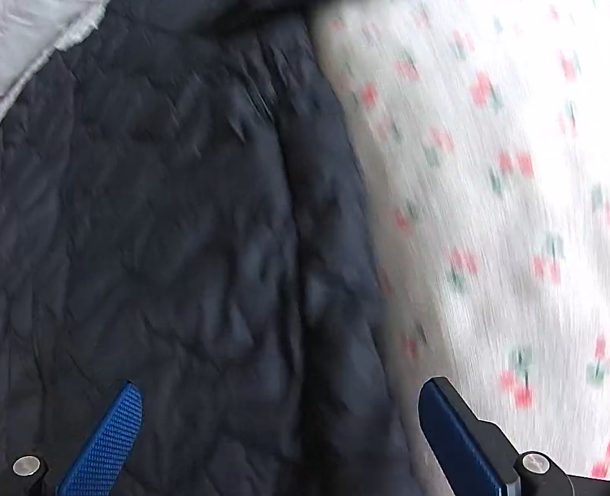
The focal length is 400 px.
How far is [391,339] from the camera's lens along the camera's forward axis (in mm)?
148

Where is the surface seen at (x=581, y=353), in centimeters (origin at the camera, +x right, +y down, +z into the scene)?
(9.8, 3.5, 11.3)

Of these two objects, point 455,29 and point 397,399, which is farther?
point 455,29

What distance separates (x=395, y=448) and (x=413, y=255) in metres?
0.075

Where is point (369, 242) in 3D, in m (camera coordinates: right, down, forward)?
(0.027, -0.002, 0.169)

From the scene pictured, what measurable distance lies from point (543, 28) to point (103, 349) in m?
0.318

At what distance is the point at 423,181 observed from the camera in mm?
168

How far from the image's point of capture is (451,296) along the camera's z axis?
5.65 inches

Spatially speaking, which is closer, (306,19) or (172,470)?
(172,470)

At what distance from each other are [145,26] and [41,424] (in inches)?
15.90

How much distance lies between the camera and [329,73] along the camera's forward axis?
224 millimetres

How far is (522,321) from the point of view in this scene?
0.127 metres

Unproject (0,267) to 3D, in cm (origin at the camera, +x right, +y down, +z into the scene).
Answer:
(-31.7, 1.6, 33.0)

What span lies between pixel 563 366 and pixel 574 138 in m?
0.097

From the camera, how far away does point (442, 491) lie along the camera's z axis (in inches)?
4.61

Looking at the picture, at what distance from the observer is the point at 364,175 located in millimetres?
184

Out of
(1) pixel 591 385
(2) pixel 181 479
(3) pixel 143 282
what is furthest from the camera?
(3) pixel 143 282

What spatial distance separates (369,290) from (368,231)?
0.090 ft

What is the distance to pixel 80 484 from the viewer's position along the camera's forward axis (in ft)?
0.205

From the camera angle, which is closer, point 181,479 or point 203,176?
point 181,479

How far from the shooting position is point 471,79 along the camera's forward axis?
176 mm

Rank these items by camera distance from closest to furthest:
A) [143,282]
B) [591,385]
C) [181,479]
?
[591,385] → [181,479] → [143,282]

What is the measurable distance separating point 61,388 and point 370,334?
21.3 centimetres
